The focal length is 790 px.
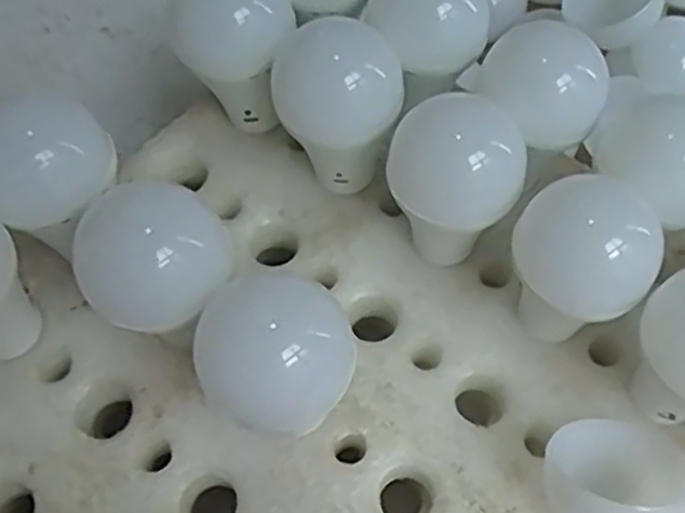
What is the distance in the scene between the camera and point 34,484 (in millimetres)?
381

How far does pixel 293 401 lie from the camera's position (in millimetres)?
321

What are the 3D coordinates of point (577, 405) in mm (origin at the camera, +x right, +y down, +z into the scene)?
(119, 75, 393)

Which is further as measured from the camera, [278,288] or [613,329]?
[613,329]

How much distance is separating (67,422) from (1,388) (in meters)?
0.038

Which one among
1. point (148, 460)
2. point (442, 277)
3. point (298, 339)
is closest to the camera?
point (298, 339)

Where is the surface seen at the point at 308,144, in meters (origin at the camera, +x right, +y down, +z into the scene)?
(-0.017, -0.056, 0.403)

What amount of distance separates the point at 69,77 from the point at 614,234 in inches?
16.68

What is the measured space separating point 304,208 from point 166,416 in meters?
0.134

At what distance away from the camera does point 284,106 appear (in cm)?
39.9

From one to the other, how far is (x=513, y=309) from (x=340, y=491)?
132 millimetres

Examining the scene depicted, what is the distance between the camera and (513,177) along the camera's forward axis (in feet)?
1.229

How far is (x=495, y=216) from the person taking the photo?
1.229 ft

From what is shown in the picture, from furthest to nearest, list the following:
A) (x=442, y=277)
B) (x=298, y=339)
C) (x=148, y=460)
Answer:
(x=442, y=277), (x=148, y=460), (x=298, y=339)

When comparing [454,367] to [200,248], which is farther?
[454,367]

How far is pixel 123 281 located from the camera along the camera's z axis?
34.5cm

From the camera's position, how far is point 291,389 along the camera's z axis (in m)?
0.320

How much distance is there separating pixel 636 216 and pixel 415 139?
0.107 metres

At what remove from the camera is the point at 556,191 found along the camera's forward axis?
350mm

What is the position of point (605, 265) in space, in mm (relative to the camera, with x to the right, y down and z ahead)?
(116, 4, 344)

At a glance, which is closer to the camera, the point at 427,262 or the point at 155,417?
the point at 155,417

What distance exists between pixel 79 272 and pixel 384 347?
6.00 inches

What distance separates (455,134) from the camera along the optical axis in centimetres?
36.7
